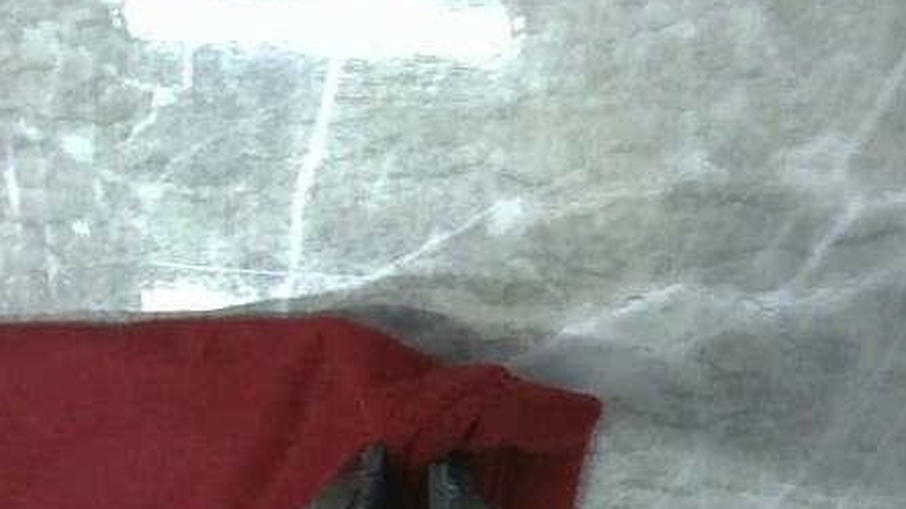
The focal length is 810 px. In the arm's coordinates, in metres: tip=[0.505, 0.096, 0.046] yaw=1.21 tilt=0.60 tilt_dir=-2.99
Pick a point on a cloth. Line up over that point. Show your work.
Cloth: pixel (95, 460)
Going straight down, the gripper lands at: (412, 455)
Offset right in the image ≈ -0.096 m
Offset up in the image ≈ -0.027 m
Image right, in the arm's axes = (cos(yaw), sin(yaw)) = (cos(1.21), sin(1.21)) = (0.353, 0.936)
Image up, in the arm's axes = (-sin(yaw), cos(yaw)) = (-0.936, 0.353)
Move = offset right × image right + offset up × image up = -0.096 × (0.353, 0.936) + (-0.027) × (-0.936, 0.353) = (-0.009, -0.099) m
Goal = tip + move = (0.505, 0.096) + (-0.009, -0.099) = (0.496, -0.003) m
Length of the move = √((-0.009)² + (-0.099)²) = 0.099 m
Already lined up (within 0.02 m)? 0.099 ≥ 0.02, so no
